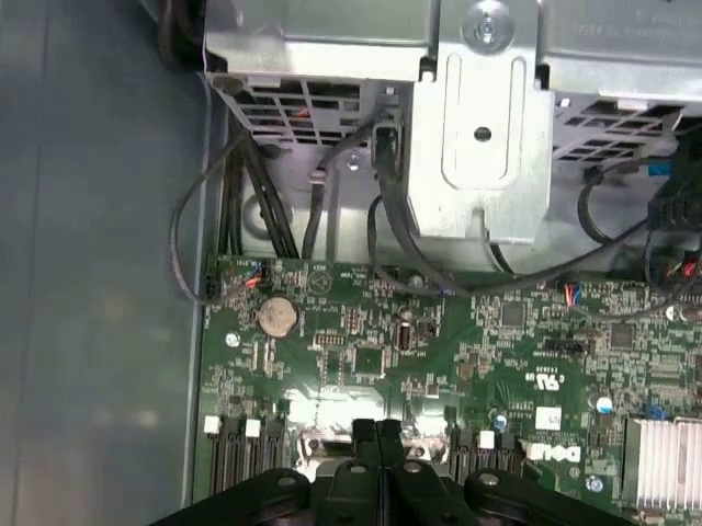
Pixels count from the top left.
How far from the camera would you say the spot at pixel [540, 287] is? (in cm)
About 22.7 cm
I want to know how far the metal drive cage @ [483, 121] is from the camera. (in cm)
About 14.6 cm
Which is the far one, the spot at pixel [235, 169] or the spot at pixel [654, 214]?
The spot at pixel [235, 169]
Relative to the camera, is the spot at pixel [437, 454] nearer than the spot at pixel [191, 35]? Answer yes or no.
No
